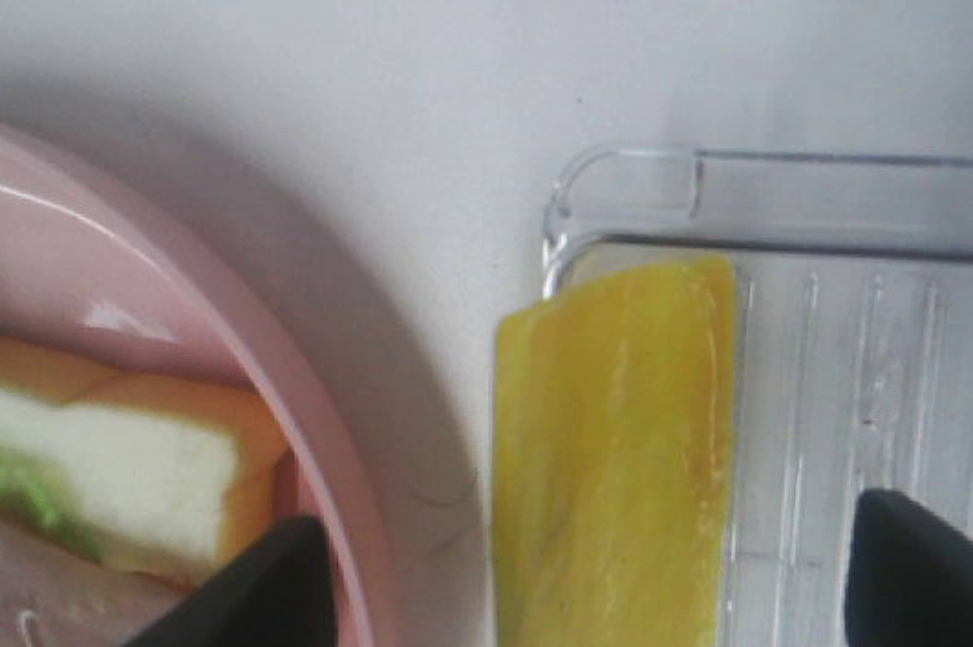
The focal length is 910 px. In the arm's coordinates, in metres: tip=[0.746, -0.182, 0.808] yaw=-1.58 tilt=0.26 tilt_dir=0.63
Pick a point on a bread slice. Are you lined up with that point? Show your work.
Bread slice: at (143, 470)
Going straight down, the gripper lands at: (577, 562)
Error right in the picture ~ -0.085 m
Error up in the picture ~ -0.003 m
Picture right, in the arm's axes = (cos(yaw), sin(yaw)) = (cos(-1.58), sin(-1.58)) = (-0.009, -1.000)
Picture up, in the arm's axes = (-sin(yaw), cos(yaw)) = (1.000, -0.009)
Move = error right * picture right + error up * picture up = -0.085 * (-0.009, -1.000) + (-0.003) * (1.000, -0.009) = (-0.002, 0.085) m
Goal = tip + move = (0.746, -0.182) + (-0.002, 0.085) = (0.744, -0.097) m
Length of the move = sqrt((-0.002)**2 + 0.085**2) = 0.085 m
Lined up (within 0.02 m)? 0.085 >= 0.02, so no
